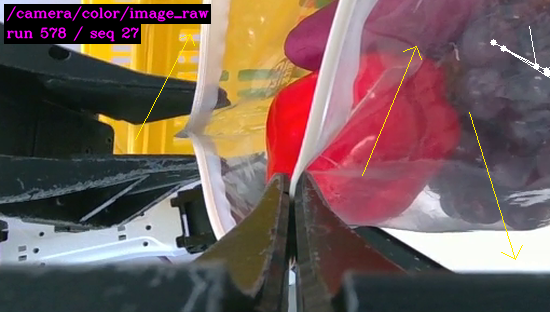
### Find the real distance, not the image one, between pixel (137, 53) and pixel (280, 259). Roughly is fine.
251 millimeters

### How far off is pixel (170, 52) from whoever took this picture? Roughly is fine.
308 millimeters

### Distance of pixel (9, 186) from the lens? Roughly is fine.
191 millimeters

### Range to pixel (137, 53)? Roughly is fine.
300 millimeters

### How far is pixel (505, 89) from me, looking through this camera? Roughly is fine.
185 millimeters

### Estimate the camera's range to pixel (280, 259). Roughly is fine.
82 millimeters

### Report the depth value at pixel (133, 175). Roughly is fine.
218 millimeters

